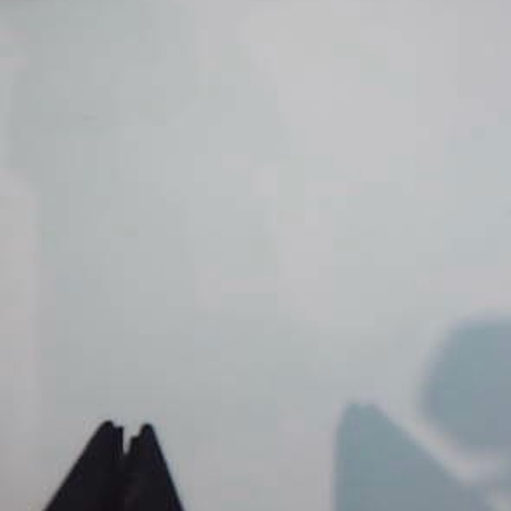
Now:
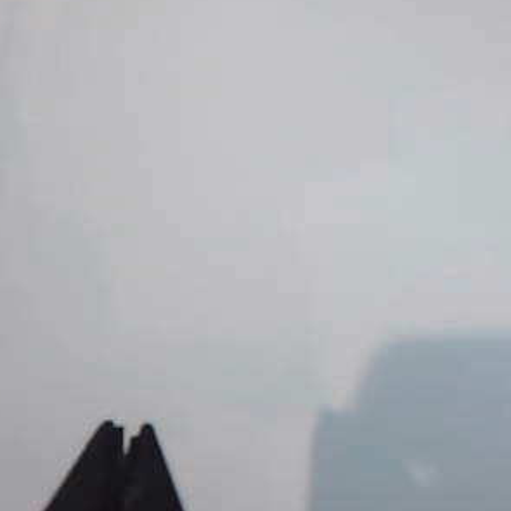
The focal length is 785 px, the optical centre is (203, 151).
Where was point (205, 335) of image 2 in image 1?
[299, 301]
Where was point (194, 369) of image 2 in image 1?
[287, 337]
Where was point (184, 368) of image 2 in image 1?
[276, 334]
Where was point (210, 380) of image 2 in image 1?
[304, 349]
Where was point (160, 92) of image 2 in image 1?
[257, 43]
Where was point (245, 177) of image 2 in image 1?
[347, 135]
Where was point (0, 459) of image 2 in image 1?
[84, 415]
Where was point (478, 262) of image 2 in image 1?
out of view
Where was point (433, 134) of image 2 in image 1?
out of view
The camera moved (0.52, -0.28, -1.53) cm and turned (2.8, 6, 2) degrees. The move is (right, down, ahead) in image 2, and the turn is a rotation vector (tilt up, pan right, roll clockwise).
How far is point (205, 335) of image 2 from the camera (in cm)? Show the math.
Match in image 1: (299, 301)
Lens distortion: small
Without the rotation = (299, 301) rotated by (-2.8, -6, -2) degrees = (223, 338)
Disparity in x = 223 - 205 = 18 px
Pixels from centre = 223 - 203 = 20 px
Depth = (focal length · move right - pixels from centre · move ahead) / disparity = (785 · 0.52 - 20 · (-1.53)) / 18 = (408.2 - (-30.6)) / 18 = 438.8 / 18 = 24.4 cm
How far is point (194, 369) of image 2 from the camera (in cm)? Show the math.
Match in image 1: (287, 337)
Lens distortion: small
Without the rotation = (287, 337) rotated by (-2.8, -6, -2) degrees = (212, 375)
Disparity in x = 212 - 194 = 18 px
Pixels from centre = 212 - 203 = 9 px
Depth = (focal length · move right - pixels from centre · move ahead) / disparity = (785 · 0.52 - 9 · (-1.53)) / 18 = (408.2 - (-13.77)) / 18 = 421.97 / 18 = 23.4 cm
